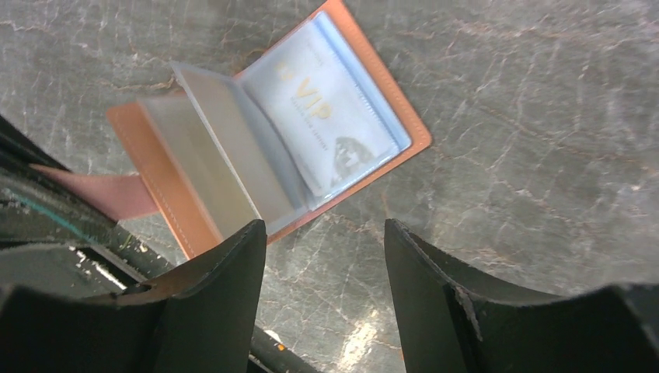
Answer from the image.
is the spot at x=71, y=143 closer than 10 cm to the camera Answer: No.
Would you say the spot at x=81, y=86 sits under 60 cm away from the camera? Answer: Yes.
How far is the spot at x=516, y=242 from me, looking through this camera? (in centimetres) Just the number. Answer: 18.9
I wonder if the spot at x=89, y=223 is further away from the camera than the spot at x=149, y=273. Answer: No.
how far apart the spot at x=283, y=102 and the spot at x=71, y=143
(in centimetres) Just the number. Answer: 16.8
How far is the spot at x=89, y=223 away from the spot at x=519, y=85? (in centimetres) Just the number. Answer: 22.4
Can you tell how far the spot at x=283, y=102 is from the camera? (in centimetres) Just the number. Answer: 20.3
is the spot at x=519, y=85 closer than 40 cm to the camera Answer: Yes.
